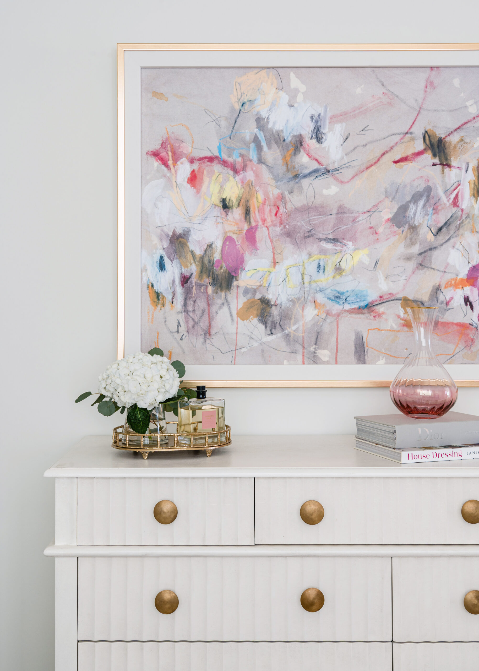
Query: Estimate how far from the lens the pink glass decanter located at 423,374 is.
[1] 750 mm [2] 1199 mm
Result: 2
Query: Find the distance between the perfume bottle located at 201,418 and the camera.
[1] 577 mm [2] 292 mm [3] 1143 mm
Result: 3
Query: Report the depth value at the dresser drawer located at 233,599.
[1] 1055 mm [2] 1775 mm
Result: 1
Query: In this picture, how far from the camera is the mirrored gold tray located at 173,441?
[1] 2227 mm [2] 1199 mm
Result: 2
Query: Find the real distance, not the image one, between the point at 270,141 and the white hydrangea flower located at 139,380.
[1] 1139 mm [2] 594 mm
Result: 2
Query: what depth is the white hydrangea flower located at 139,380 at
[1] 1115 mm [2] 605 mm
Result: 1
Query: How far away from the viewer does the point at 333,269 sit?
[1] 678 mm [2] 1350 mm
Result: 2
